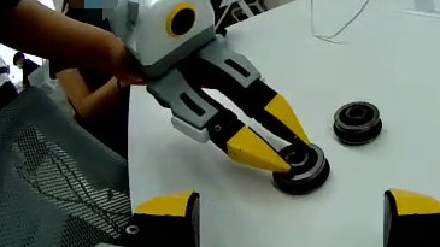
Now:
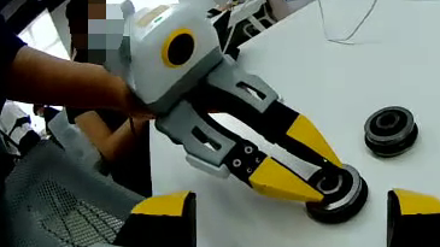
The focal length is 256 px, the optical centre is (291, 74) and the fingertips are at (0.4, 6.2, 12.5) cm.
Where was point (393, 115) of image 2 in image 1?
[362, 108]
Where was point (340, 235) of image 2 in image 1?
[302, 206]
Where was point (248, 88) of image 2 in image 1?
[235, 65]
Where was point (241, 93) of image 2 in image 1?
[228, 69]
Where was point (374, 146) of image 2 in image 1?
[340, 132]
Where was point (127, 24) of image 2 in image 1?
out of view
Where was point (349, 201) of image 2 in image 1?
[312, 175]
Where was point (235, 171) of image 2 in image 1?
[214, 136]
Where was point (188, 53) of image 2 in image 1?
[188, 26]
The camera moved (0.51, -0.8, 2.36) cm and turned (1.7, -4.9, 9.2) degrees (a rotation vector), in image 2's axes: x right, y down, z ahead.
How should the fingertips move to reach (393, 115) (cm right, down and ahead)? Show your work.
Match in image 1: (362, 108)
Lens distortion: too large to triangulate
Depth: about 19.1 cm
Right of the camera: about 8.1 cm
Down from the camera: about 3.2 cm
From the fingertips = (right, down, depth) - fingertips = (8.1, 3.2, 19.1) - (0.4, 6.2, 12.5) = (7.7, -3.0, 6.6) cm
Would the fingertips close on that exact spot? no
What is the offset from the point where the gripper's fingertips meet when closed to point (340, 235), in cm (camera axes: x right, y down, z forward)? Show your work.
Match in image 1: (302, 206)
Lens distortion: too large to triangulate
Depth: about 14.1 cm
Right of the camera: about 3.2 cm
Down from the camera: about 10.5 cm
From the fingertips = (right, down, depth) - fingertips = (3.2, 10.5, 14.1) - (0.4, 6.2, 12.5) = (2.8, 4.3, 1.6) cm
Would the fingertips close on that exact spot? no
